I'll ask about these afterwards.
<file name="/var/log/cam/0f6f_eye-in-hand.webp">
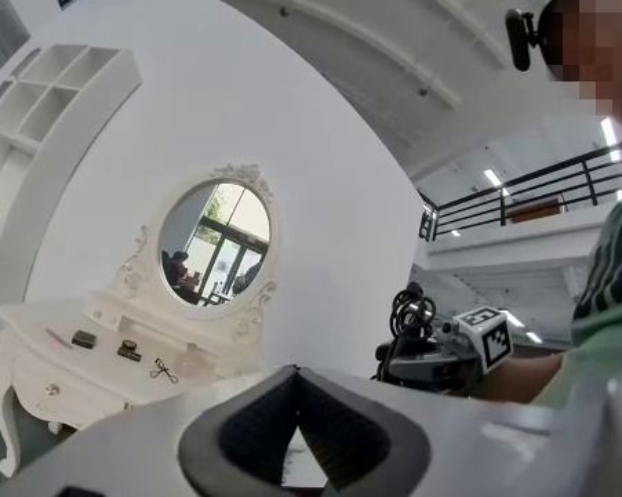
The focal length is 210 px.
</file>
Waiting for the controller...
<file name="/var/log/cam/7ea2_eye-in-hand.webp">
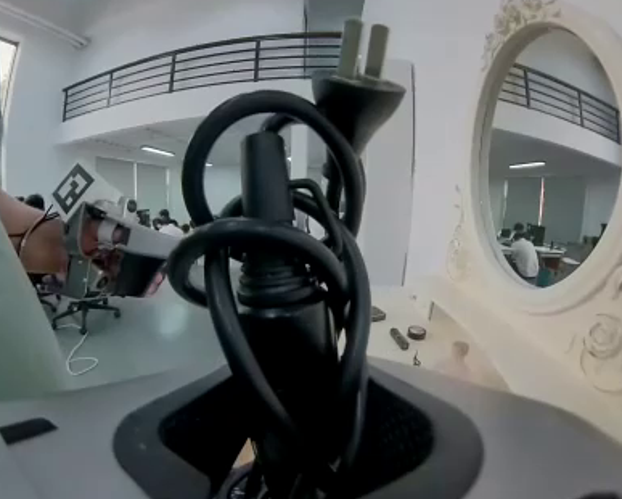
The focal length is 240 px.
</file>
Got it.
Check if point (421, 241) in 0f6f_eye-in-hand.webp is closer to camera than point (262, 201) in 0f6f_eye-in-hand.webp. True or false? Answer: False
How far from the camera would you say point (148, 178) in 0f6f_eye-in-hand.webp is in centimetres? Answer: 75.5
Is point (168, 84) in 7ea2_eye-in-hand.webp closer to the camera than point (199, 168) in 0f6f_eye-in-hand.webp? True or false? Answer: False
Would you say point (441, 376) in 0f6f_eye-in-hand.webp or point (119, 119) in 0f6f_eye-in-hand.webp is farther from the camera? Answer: point (119, 119) in 0f6f_eye-in-hand.webp
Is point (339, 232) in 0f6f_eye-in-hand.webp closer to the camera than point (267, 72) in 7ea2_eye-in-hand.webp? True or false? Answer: True
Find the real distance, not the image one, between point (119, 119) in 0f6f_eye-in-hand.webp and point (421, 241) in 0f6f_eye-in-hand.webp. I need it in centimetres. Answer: 400.1
